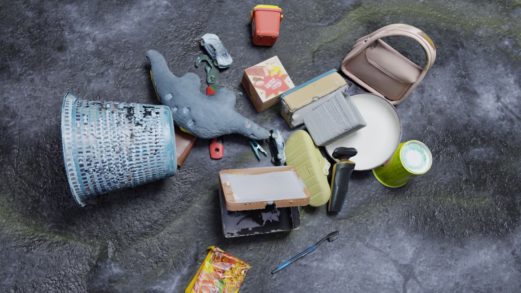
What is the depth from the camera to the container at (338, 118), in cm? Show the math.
Edges: (308, 132), (356, 107)
Physical span across the view: about 12.8 cm
Span in the image = sqrt((356 - 308)^2 + (132 - 107)^2) = 54 px
Focal length: about 370 px
Distance = focal length * physical span / span in the image = 370 * 12.8 / 54 = 87.7 cm
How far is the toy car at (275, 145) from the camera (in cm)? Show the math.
Edges: (273, 129), (280, 165)
Physical span across the view: about 9.1 cm
Span in the image = sqrt((280 - 273)^2 + (165 - 129)^2) = 37 px
Distance = focal length * physical span / span in the image = 370 * 9.1 / 37 = 91.0 cm
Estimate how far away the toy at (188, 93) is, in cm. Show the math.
Edges: (151, 75), (269, 137)
Physical span across the view: about 31.2 cm
Span in the image = sqrt((269 - 151)^2 + (137 - 75)^2) = 133 px
Distance = focal length * physical span / span in the image = 370 * 31.2 / 133 = 86.8 cm
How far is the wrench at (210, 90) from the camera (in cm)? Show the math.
Edges: (205, 54), (221, 157)
Physical span across the view: about 25.9 cm
Span in the image = sqrt((221 - 205)^2 + (157 - 54)^2) = 104 px
Distance = focal length * physical span / span in the image = 370 * 25.9 / 104 = 92.1 cm
